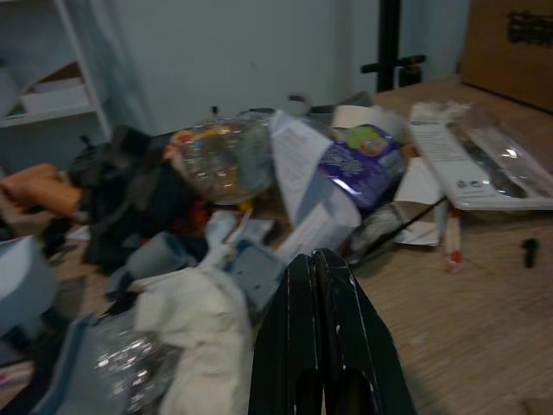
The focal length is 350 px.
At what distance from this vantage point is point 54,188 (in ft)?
1.188

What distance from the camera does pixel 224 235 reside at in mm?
284

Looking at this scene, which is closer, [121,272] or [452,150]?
[121,272]

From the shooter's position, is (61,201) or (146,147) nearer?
(146,147)

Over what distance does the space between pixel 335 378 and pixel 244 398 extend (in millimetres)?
114

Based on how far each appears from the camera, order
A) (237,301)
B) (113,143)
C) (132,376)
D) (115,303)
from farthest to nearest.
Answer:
(113,143) > (115,303) > (237,301) > (132,376)

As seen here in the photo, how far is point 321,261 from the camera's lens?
0.302ft

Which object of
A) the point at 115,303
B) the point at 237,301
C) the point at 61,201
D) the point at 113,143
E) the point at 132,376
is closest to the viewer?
the point at 132,376

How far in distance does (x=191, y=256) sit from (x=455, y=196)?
8.10 inches

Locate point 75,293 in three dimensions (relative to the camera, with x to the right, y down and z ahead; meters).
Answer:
(-0.156, 0.067, 0.265)

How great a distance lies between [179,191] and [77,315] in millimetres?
112

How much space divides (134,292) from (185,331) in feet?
0.268

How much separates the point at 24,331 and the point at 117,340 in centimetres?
6.6

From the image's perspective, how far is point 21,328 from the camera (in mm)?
207

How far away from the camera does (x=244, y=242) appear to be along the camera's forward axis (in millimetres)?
250

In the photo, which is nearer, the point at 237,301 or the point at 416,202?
the point at 237,301

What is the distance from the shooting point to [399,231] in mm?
259

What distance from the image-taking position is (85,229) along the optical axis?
13.21 inches

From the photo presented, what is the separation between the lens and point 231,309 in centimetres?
19.3

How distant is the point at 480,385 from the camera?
0.167m

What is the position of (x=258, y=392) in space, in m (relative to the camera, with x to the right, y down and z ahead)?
(-0.004, 0.034, 0.064)

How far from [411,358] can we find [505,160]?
8.55 inches

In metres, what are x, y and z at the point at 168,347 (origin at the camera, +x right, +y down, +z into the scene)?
(-0.059, 0.074, 0.183)
